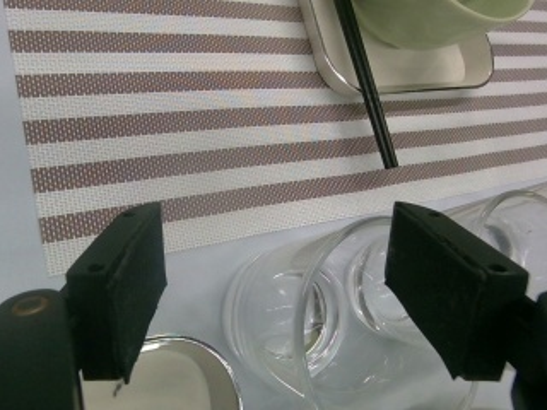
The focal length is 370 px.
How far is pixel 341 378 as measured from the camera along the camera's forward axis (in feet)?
0.666

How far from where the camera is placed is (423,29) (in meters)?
0.219

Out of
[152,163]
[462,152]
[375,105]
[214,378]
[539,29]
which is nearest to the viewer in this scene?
[214,378]

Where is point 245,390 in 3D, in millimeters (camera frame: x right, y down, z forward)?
(-14, 90, 179)

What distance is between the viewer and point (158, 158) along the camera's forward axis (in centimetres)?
18.2

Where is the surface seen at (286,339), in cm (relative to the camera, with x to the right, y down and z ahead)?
(0.6, 6.9, 19.3)

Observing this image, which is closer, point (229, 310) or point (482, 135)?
point (229, 310)

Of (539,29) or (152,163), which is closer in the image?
(152,163)

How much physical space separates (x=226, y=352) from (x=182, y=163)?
0.317 ft

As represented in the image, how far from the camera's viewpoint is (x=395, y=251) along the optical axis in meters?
0.104

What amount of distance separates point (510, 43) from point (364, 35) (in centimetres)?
16.5

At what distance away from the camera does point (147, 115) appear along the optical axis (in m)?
0.183

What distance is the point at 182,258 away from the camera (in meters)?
0.177

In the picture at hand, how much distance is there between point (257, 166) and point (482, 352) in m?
0.147

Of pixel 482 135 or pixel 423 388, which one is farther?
pixel 482 135

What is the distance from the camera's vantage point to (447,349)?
3.22 inches

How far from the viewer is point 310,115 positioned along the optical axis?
228mm

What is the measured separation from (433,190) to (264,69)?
14.0 cm

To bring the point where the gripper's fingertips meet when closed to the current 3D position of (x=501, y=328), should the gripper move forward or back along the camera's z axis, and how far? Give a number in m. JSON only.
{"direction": "back", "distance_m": 0.039}

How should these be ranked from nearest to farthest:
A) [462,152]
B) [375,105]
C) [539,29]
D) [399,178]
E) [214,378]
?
[214,378] → [375,105] → [399,178] → [462,152] → [539,29]

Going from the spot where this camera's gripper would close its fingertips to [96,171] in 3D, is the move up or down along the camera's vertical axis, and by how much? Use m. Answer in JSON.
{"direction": "up", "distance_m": 0.023}

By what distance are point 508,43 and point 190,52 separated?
0.285m

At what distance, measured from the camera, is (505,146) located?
305 millimetres

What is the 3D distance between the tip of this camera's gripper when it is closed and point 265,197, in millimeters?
91

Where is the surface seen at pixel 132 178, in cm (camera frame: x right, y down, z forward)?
(-6.8, -1.3, 17.4)

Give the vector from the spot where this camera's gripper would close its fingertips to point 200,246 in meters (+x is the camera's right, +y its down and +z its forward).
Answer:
(-0.036, 0.013, 0.069)

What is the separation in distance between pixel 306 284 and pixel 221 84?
0.393 ft
